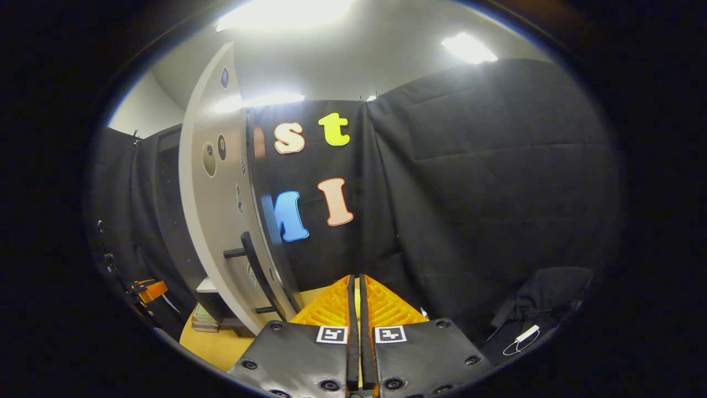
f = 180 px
In this photo, does the spot at pixel <286, 242> lie less than 2 m from the point the shot was taken from?
[A] Yes
[B] No
Answer: [A] Yes
What depth would a depth sensor at the camera report for the spot at pixel <292, 150>?
[A] 1.662 m
[B] 0.897 m
[C] 0.484 m
[D] 0.261 m
Answer: [B] 0.897 m
What depth does the camera see the spot at pixel <402, 129> at?
[A] 0.582 m
[B] 2.707 m
[C] 0.972 m
[D] 1.622 m
Answer: [C] 0.972 m
what is distance of the spot at pixel <322, 246> to the camera
[A] 0.128 m
[B] 0.933 m
[C] 0.481 m
[D] 0.248 m
Answer: [B] 0.933 m
Is the spot at pixel <484, 150> or the spot at pixel <366, 135> the nearer one?
[A] the spot at pixel <484, 150>
[B] the spot at pixel <366, 135>
Answer: [A] the spot at pixel <484, 150>
